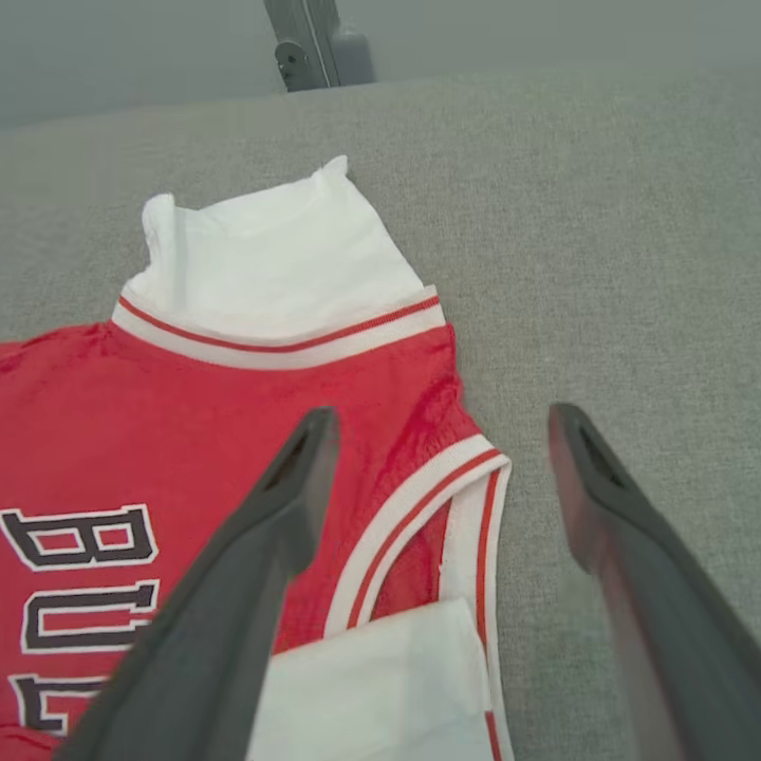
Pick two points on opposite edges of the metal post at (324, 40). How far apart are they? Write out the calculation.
True size ≈ 10.0 cm
Edges: (275, 46), (365, 36)
Size in pixels = √((365 − 275)² + (46 − 36)²) = 91 px
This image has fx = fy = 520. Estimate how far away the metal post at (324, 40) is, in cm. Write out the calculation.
Distance from the camera = focal length × true size ÷ size in pixels = 520 × 10.0 ÷ 91 = 57.1 cm
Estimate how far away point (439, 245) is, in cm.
26.9
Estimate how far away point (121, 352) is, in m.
0.249
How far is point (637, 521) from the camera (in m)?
0.075
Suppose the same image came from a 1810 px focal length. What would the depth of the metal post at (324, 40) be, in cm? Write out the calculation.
Distance from the camera = focal length × true size ÷ size in pixels = 1810 × 10.0 ÷ 91 = 198.9 cm
